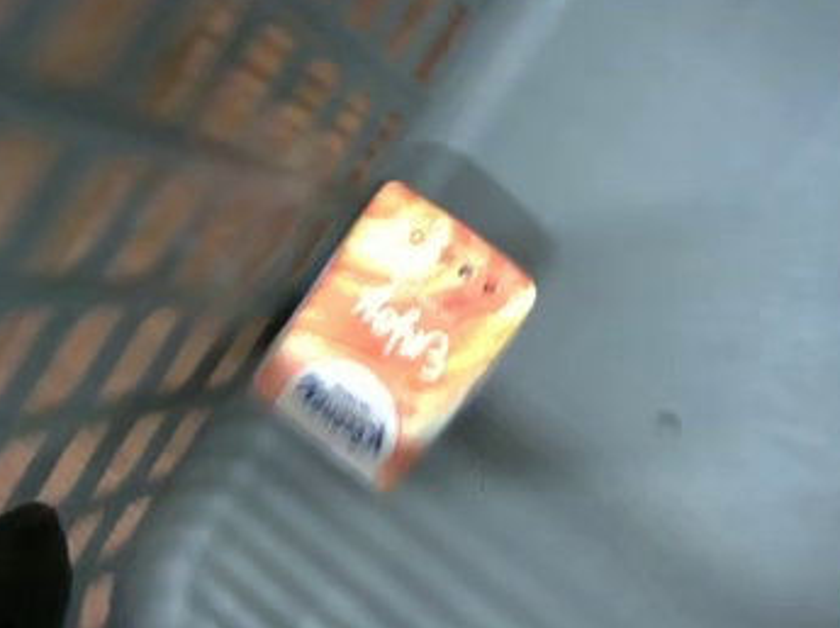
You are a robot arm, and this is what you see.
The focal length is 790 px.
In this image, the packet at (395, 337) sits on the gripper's left.
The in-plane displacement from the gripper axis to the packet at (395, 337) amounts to 1 in to the left and 2 in down.
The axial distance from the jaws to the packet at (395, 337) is 5 in.
